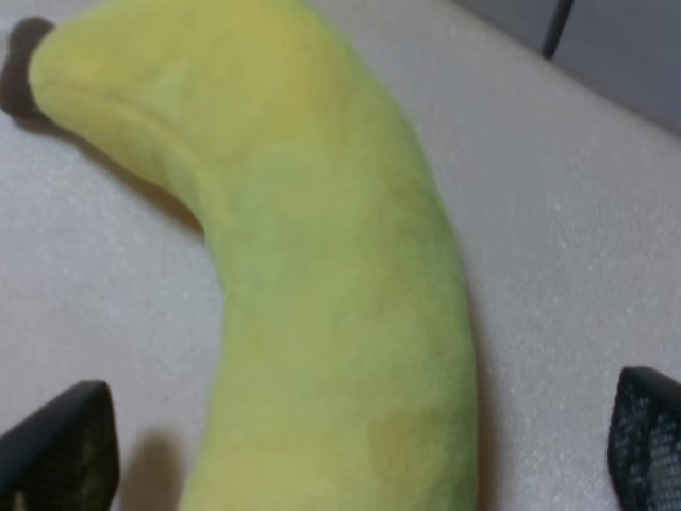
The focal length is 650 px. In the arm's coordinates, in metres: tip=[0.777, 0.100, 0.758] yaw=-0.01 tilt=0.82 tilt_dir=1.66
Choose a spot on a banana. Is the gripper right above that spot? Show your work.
Banana: pixel (331, 276)
Spot straight below the gripper: (356, 417)
Offset right in the picture ≈ -0.002 m
Offset up in the picture ≈ 0.017 m
Picture right, in the arm's axes = (cos(yaw), sin(yaw)) = (cos(-0.01), sin(-0.01)) = (1.000, -0.010)
Picture up, in the arm's axes = (-sin(yaw), cos(yaw)) = (0.010, 1.000)
Move = offset right × picture right + offset up × picture up = -0.002 × (1.000, -0.010) + 0.017 × (0.010, 1.000) = (-0.002, 0.017) m
Goal = tip + move = (0.777, 0.100) + (-0.002, 0.017) = (0.775, 0.117) m
Length of the move = √((-0.002)² + 0.017²) = 0.017 m
Lined up (within 0.02 m)? 0.017 < 0.02, so yes
